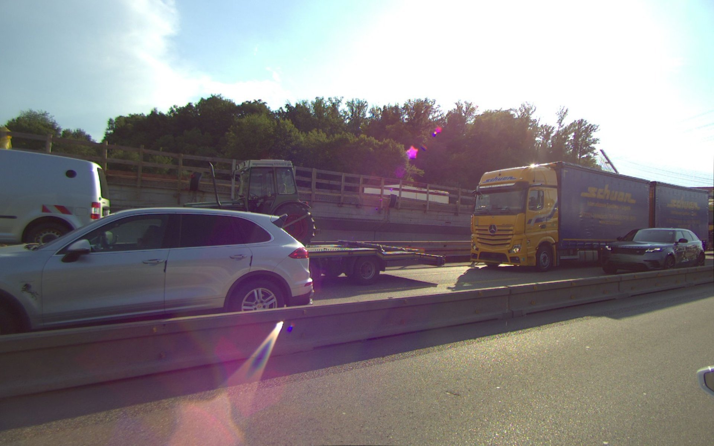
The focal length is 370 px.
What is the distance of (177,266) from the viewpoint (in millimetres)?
4568

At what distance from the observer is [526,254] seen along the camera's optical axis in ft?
43.6

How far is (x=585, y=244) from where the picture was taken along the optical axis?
1576cm

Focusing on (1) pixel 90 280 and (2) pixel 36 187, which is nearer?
(1) pixel 90 280

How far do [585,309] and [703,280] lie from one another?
7.51m

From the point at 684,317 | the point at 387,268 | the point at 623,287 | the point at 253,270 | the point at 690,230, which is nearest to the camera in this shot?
the point at 253,270

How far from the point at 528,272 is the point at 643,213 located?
10.8m

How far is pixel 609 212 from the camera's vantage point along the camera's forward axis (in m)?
16.2

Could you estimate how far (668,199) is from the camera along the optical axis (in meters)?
19.7

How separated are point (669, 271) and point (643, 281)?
1662 mm

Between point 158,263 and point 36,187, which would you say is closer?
point 158,263

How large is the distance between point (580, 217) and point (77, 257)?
16358 mm

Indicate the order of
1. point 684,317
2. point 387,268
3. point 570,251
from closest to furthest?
1. point 684,317
2. point 387,268
3. point 570,251

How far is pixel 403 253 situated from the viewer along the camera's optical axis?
10.1m

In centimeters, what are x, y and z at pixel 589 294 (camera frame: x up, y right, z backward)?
(-139, 486, -775)

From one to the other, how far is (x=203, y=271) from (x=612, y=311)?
271 inches

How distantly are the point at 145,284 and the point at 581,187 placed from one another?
1587cm

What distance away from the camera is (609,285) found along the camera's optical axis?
27.3 feet

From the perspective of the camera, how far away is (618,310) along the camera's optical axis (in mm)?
6728

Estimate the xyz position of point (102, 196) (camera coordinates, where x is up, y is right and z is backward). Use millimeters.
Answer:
(535, -4895, -6953)

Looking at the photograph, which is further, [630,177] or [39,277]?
[630,177]

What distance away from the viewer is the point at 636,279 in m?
9.15

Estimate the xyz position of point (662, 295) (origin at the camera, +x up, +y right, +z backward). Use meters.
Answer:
(-1.54, 6.96, -8.41)
